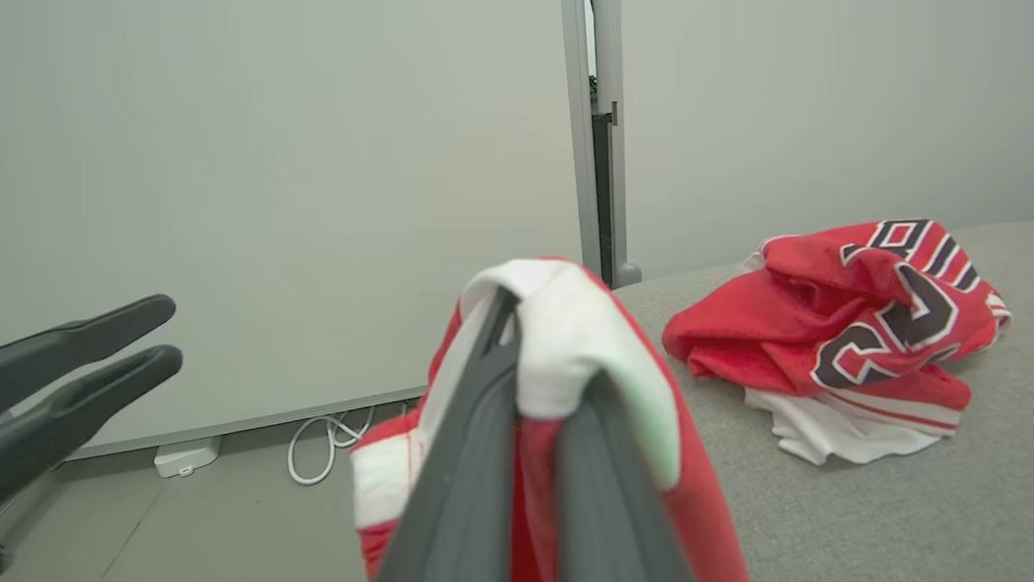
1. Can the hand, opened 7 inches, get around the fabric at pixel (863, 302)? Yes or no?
Yes.
